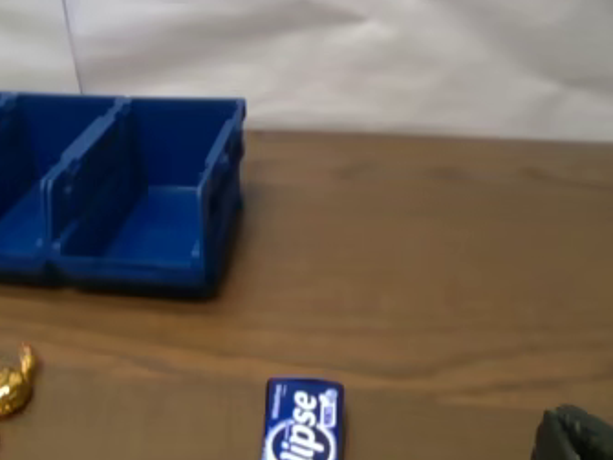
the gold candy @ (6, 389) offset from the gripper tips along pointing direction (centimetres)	15.7
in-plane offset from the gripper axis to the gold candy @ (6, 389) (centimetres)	13.7 to the left, then 15.1 down
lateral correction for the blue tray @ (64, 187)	left
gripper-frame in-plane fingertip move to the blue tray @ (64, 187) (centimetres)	13.0 to the left, then 8.6 down
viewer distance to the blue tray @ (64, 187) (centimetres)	37.8
